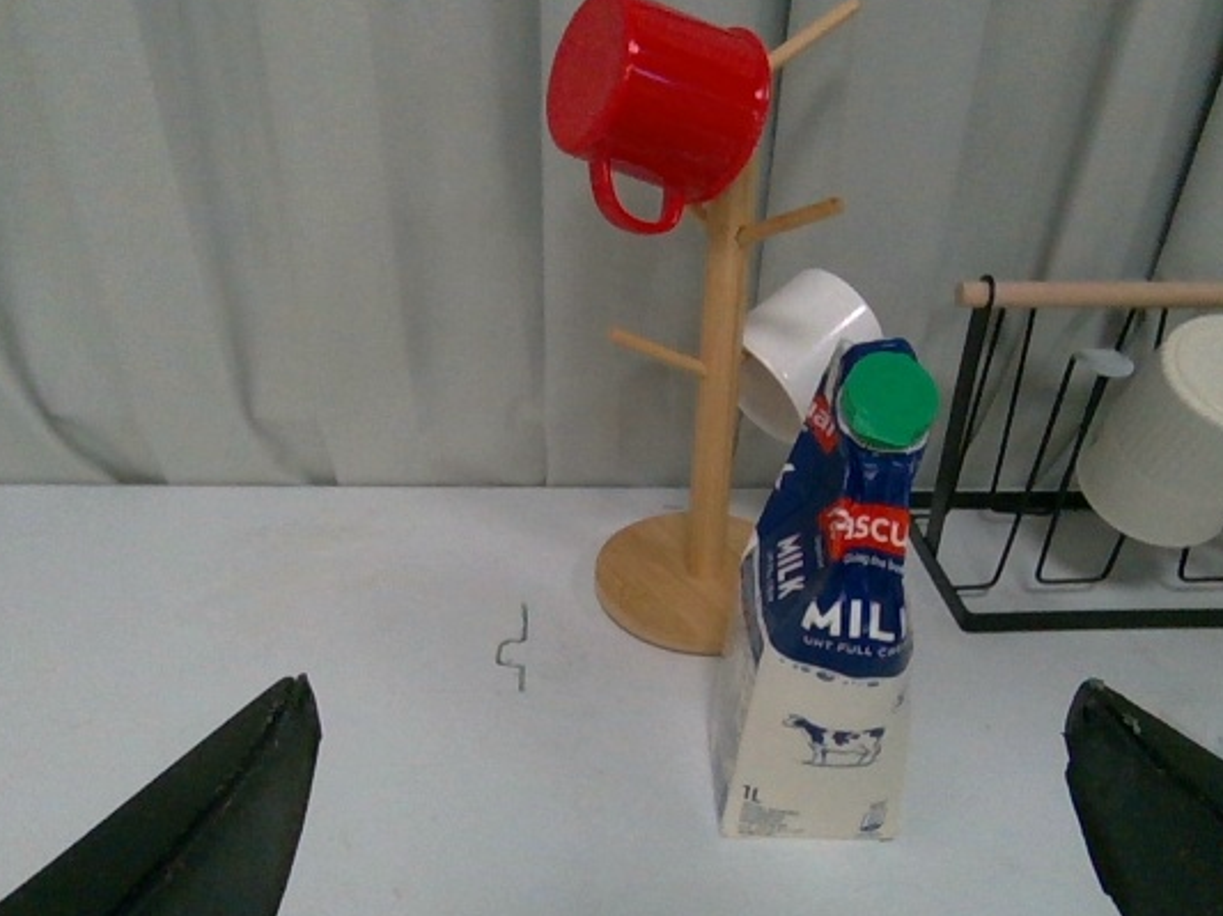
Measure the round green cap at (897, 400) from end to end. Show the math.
Physical span ≈ 3.0 cm
Opposite edges: (840, 400), (937, 400)
Span in pixels = 937 - 840 = 97 px
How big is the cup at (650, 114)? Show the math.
Physical span ≈ 8.4 cm
Opposite edges: (615, 223), (684, 14)
Span in pixels = sqrt((684 - 615)^2 + (223 - 14)^2) = 220 px
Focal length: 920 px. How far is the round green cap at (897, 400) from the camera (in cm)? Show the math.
Depth = focal length * physical span / span in pixels = 920 * 3.0 / 97 = 28.5 cm
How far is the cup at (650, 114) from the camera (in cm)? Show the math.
Depth = focal length * physical span / span in pixels = 920 * 8.4 / 220 = 35.1 cm
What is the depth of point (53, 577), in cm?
55.6
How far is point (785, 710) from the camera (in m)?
0.34
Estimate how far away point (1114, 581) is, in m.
0.55
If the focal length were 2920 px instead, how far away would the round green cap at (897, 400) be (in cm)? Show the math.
Depth = focal length * physical span / span in pixels = 2920 * 3.0 / 97 = 90.3 cm
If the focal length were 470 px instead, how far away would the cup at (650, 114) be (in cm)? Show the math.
Depth = focal length * physical span / span in pixels = 470 * 8.4 / 220 = 17.9 cm
